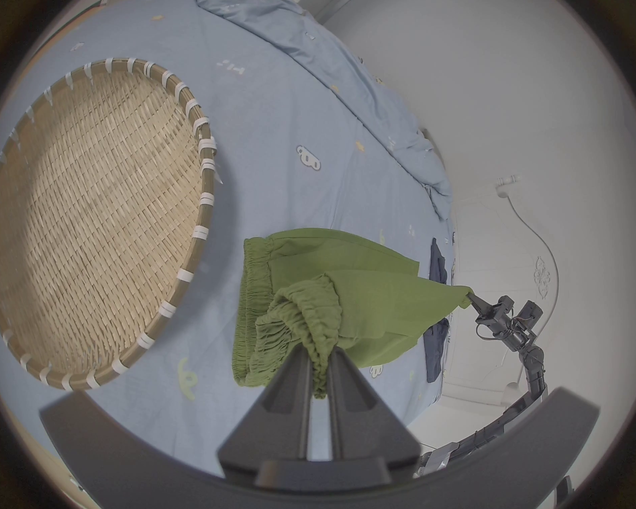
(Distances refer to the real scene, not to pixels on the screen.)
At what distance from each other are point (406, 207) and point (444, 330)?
53.0cm

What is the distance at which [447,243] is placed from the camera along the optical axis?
87.7 cm

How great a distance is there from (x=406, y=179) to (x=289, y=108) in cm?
48.3

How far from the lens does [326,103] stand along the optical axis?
325mm

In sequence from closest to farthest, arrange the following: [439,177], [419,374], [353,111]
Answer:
[353,111] → [419,374] → [439,177]

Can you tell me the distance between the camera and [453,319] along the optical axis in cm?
82.5

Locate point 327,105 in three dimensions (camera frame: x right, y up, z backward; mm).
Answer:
(22, 349, -328)

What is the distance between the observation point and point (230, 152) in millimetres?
190

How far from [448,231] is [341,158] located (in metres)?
0.978

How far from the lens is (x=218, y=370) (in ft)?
0.511

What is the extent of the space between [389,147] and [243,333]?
0.612m

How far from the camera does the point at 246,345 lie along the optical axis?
0.169 m

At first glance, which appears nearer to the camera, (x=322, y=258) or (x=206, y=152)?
(x=206, y=152)

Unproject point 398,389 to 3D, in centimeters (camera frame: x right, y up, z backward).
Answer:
(24.0, -40.0, -40.3)

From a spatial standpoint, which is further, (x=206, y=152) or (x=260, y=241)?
(x=260, y=241)

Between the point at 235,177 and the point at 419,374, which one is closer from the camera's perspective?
the point at 235,177

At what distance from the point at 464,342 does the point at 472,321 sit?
0.419ft

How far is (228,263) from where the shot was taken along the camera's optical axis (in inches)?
7.13

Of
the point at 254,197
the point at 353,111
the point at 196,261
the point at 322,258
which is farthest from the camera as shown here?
the point at 353,111

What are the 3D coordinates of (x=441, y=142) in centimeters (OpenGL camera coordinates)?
(113.1, 103.1, -120.1)

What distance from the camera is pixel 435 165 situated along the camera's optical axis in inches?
25.50

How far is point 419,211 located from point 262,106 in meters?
0.607

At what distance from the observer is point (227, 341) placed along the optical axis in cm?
16.8
